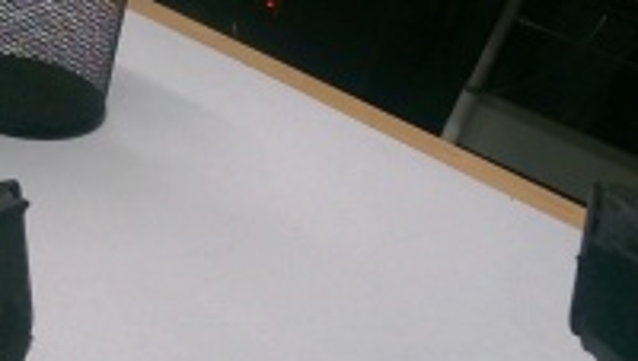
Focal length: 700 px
The photo places pixel (145,244) at a depth of 272 millimetres.
The camera is separated from pixel (384,100) by 1831 millimetres.
Pixel (397,212) lies at roughly 371 millimetres from the camera.
Between pixel (467,59) and pixel (413,225), the more distant from the lens is pixel (467,59).
In camera coordinates, pixel (237,94) has a depth of 446 millimetres.
